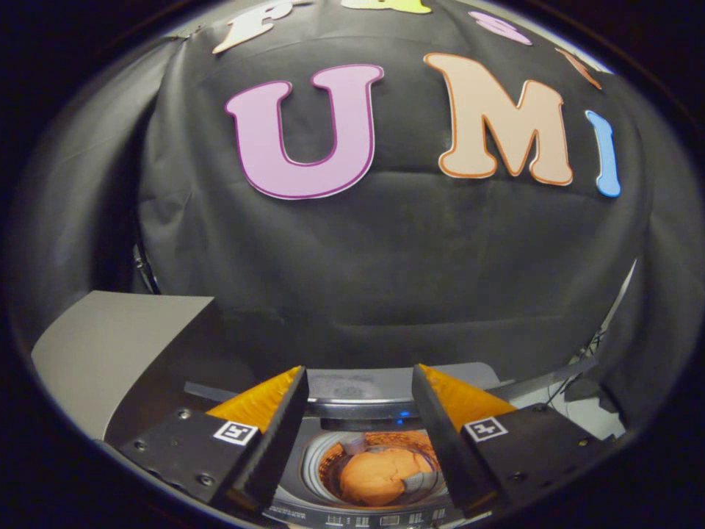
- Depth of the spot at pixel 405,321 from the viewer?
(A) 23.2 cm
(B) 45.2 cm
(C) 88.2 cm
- (B) 45.2 cm
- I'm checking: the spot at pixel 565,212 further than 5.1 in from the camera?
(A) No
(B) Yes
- (B) Yes
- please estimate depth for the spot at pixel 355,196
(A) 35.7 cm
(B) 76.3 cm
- (A) 35.7 cm
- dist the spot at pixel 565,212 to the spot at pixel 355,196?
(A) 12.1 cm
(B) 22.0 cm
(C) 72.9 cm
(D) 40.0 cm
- (D) 40.0 cm
